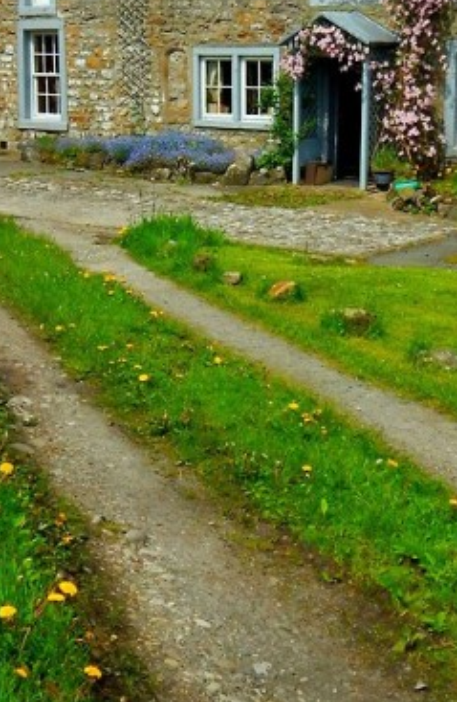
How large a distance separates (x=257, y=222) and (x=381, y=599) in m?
13.6

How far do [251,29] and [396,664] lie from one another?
71.3 ft

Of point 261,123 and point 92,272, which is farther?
point 261,123

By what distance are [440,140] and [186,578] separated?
18118 millimetres

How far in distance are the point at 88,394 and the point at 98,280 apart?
388 centimetres

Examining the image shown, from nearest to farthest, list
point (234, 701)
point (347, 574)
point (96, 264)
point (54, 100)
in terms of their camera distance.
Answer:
point (234, 701), point (347, 574), point (96, 264), point (54, 100)

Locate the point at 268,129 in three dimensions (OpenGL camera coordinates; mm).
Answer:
(802, 4434, -25906)

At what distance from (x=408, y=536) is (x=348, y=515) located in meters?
0.41

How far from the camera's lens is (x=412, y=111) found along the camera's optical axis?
23600mm

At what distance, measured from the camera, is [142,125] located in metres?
28.1

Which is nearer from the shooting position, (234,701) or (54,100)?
(234,701)

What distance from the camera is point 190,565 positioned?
6.82m

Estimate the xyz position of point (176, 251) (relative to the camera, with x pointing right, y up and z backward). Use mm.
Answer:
(-612, 1179, -15365)

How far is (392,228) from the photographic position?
63.9ft

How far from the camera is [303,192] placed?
2358cm

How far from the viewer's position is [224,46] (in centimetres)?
2663

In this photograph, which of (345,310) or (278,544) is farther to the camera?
(345,310)

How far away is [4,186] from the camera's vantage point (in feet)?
77.8

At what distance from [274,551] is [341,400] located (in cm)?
290

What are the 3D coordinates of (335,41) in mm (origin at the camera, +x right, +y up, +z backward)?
(1991, 5763, -24101)

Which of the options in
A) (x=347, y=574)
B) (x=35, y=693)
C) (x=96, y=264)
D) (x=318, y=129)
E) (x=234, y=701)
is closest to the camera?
(x=35, y=693)

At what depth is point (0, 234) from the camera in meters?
16.8

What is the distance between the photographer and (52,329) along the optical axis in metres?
11.1
